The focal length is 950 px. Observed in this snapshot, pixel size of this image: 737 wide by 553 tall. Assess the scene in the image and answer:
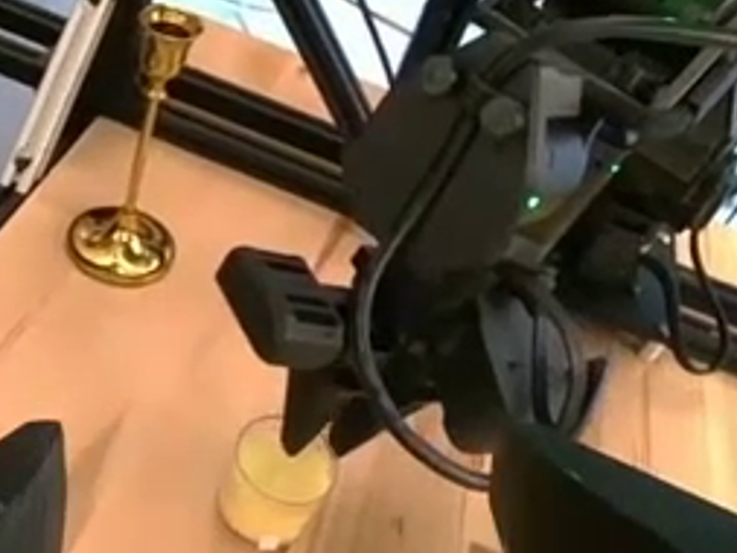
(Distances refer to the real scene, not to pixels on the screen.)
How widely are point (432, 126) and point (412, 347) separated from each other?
0.106 metres

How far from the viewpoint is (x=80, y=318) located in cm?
52.1

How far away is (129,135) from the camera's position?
0.656 meters

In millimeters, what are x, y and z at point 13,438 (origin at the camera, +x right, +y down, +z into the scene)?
(-38, 17, 95)

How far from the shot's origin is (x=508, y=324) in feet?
1.230

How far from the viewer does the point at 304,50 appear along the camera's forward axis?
60.2 cm

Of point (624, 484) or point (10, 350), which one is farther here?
point (10, 350)

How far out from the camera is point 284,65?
76.9 cm

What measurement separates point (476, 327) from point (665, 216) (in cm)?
30.7

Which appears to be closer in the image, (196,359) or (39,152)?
(196,359)

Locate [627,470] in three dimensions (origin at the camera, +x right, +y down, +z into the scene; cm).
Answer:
(2.4, 1.9, 9.5)

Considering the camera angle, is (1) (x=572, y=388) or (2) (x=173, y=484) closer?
(1) (x=572, y=388)

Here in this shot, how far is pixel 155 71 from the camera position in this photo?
485 millimetres

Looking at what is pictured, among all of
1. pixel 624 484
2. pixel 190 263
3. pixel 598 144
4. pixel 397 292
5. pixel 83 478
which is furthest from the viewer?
pixel 190 263

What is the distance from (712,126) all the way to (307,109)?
28.9 centimetres

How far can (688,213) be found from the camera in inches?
24.31

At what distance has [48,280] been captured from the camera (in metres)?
0.531

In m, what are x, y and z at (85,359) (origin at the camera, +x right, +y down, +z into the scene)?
(-0.156, 0.046, 0.502)

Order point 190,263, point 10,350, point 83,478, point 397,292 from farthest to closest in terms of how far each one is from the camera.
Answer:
1. point 190,263
2. point 10,350
3. point 83,478
4. point 397,292

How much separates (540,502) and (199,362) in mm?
447

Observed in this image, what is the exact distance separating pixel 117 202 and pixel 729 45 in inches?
15.21

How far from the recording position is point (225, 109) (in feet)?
2.269

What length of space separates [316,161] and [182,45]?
0.214 metres
